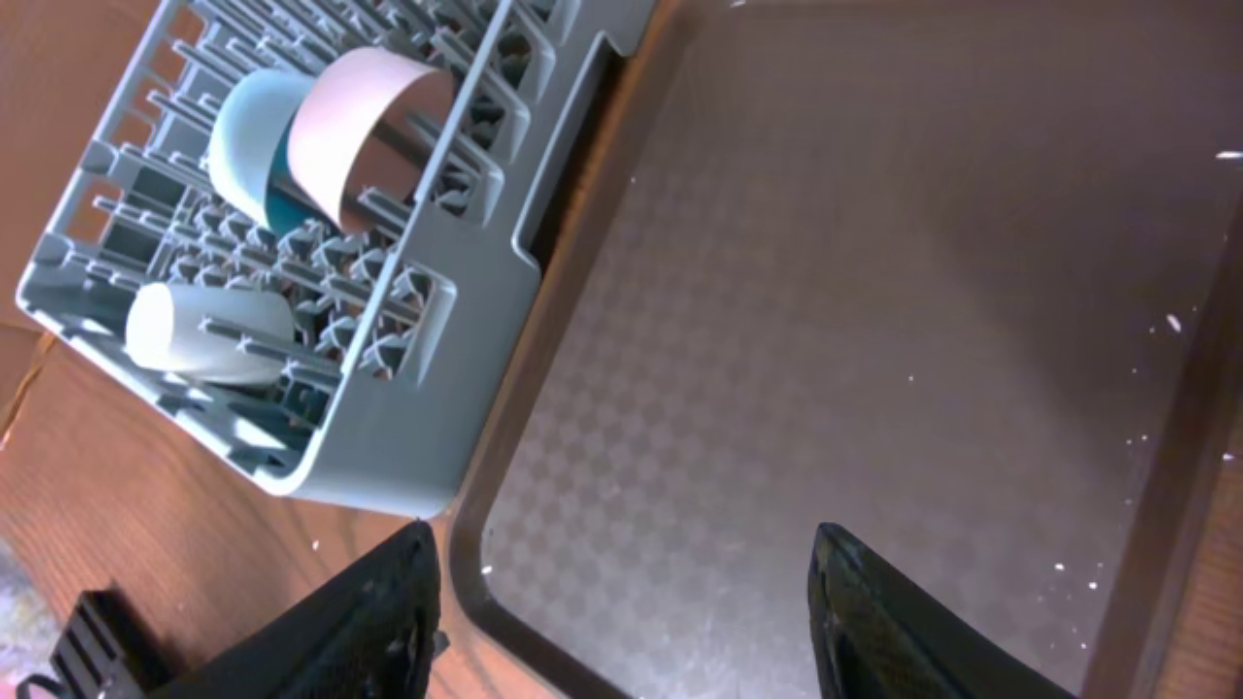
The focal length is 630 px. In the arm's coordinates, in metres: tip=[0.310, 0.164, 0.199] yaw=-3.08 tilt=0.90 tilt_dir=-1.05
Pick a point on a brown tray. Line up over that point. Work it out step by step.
Brown tray: at (882, 329)
Where the gripper would land: (854, 576)
Offset right in the picture ≈ 0.025 m
Offset up in the picture ≈ 0.106 m
Picture right, in the arm's axes = (cos(yaw), sin(yaw)) = (cos(-3.08), sin(-3.08)) = (-0.998, -0.062)
Picture up, in the arm's axes = (-sin(yaw), cos(yaw)) = (0.062, -0.998)
Move = offset right × picture right + offset up × picture up = 0.025 × (-0.998, -0.062) + 0.106 × (0.062, -0.998) = (-0.018, -0.107) m
New position = tip + move = (0.310, 0.164) + (-0.018, -0.107) = (0.292, 0.057) m
Distance to move = √((-0.018)² + (-0.107)²) = 0.109 m
Lined up before the move (within 0.02 m)? 0.109 ≥ 0.02, so no
